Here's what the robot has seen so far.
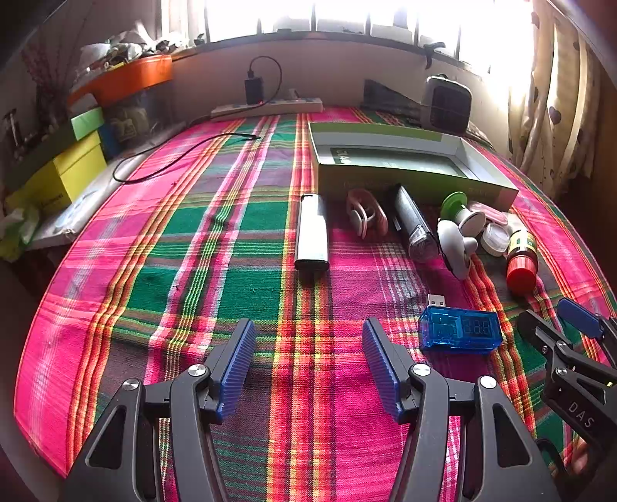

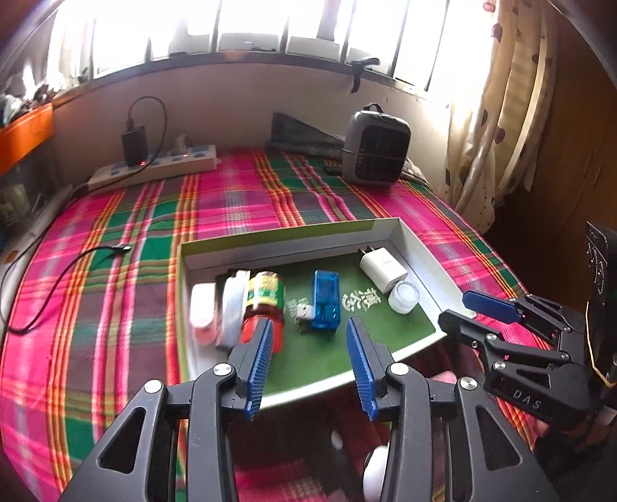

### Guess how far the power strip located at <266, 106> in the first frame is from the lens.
The depth is 44.0 cm.

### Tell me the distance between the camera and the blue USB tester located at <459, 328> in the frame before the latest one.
About 10.8 cm.

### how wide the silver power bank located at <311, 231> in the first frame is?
About 2.1 cm, judging by the image.

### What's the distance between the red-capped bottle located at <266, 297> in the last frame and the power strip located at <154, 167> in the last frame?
My estimate is 33.2 cm.

